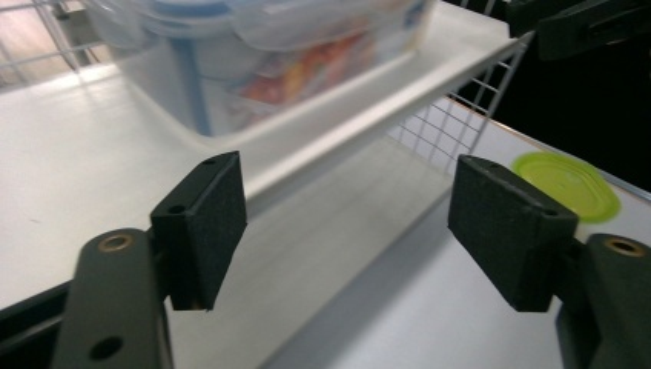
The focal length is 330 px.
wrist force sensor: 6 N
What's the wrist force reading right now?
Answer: 6 N
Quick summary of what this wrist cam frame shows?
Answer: Black gripper fingers are open in front of a white shelf holding a clear container, with a green round item on the white surface to the right.
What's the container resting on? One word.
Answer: Shelf
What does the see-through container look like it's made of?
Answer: It looks like clear plastic.
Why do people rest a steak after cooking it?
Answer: Resting lets the juices settle so less runs out when it's cut.
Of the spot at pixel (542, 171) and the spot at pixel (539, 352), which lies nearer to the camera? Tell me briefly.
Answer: the spot at pixel (539, 352)
